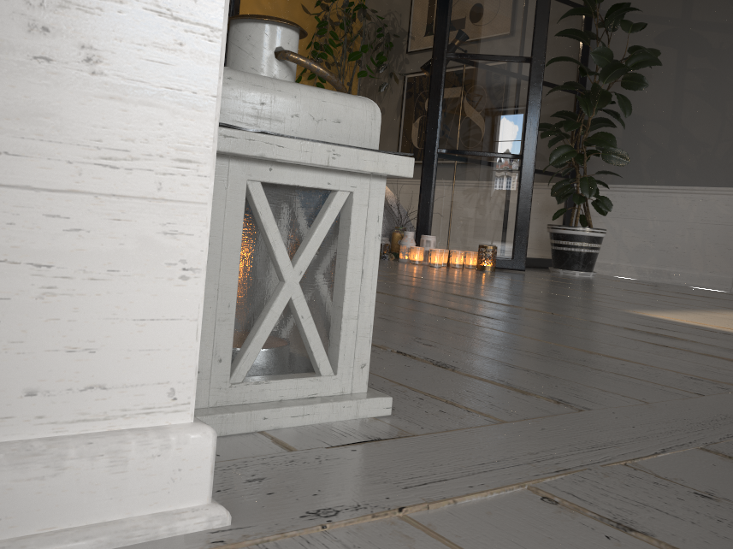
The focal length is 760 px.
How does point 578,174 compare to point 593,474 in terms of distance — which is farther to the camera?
point 578,174

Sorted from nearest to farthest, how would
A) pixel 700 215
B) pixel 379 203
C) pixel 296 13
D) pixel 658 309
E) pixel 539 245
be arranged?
pixel 379 203
pixel 658 309
pixel 700 215
pixel 539 245
pixel 296 13

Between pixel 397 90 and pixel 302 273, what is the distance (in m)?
6.14

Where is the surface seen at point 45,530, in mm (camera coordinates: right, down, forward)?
(-212, 169, 514)

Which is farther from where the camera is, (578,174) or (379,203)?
(578,174)

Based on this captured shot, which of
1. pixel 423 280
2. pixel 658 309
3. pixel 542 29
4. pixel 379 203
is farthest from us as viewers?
pixel 542 29

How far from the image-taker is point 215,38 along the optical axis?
555mm

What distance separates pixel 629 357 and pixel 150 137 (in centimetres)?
130

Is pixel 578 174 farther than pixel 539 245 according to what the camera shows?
No

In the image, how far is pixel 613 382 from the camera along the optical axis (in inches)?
51.2

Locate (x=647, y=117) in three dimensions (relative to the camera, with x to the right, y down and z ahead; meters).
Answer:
(1.79, -1.00, 4.77)

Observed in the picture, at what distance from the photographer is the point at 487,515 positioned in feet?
2.18

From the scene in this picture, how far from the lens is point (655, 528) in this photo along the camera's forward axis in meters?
0.66

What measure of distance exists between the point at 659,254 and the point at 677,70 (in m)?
1.14

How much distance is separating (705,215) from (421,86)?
2.84 meters

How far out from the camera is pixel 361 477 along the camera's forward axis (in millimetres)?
714

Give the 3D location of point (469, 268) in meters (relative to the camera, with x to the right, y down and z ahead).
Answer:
(0.58, -0.04, 4.21)

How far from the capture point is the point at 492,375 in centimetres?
126

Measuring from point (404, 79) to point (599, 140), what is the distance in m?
2.82

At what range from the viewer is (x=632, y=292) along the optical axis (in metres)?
3.58

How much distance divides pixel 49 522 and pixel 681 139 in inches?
185

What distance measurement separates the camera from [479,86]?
429 centimetres

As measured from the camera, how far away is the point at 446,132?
171 inches
